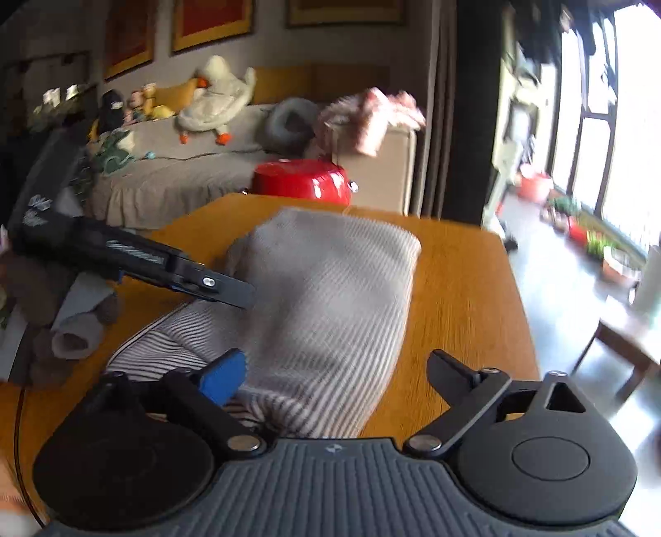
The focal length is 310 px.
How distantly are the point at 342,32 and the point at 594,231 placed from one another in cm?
245.8

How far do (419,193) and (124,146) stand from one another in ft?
6.606

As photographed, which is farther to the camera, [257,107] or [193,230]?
[257,107]

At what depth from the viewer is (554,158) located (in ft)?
9.617

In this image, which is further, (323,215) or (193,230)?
(193,230)

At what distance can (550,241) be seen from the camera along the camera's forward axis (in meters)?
1.904

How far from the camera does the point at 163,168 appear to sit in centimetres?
133.8

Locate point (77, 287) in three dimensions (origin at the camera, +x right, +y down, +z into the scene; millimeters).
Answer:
(-172, 5, 153)

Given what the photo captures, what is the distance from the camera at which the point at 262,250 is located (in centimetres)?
29.6

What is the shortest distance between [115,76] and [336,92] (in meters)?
2.076

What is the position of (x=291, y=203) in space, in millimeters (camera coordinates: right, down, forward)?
(-81, -146, 568)

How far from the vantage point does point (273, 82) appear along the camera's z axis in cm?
149.7

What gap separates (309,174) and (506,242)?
4.707ft

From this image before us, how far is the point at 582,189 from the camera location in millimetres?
2349

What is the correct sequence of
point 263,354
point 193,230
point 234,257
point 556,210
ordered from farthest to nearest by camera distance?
point 556,210 → point 193,230 → point 234,257 → point 263,354

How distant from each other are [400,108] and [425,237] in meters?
0.661

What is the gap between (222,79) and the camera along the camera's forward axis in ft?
5.073

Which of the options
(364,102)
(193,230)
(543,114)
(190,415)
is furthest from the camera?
(543,114)

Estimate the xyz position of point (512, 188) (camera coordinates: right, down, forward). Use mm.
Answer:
(2056, -1060, 3032)

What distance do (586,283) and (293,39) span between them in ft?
7.478

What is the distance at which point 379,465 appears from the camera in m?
0.052

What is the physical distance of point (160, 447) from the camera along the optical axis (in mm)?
51

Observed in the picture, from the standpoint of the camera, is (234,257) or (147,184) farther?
(147,184)
